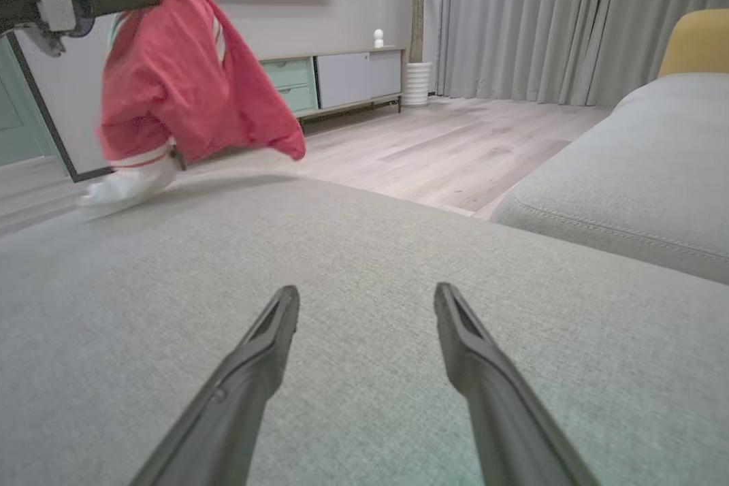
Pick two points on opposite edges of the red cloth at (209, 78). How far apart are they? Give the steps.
Actual size ~ 17.9 cm
Endpoints: (103, 78), (268, 78)
Apparent size = 268 - 103 = 165 px
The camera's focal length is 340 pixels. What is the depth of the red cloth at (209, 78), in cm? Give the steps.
Depth = focal length * actual size / apparent size = 340 * 17.9 / 165 = 36.9 cm
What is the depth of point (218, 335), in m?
0.198
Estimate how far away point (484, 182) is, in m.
1.450
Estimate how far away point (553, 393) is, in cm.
15.0
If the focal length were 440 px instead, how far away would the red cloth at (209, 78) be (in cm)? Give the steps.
Depth = focal length * actual size / apparent size = 440 * 17.9 / 165 = 47.7 cm
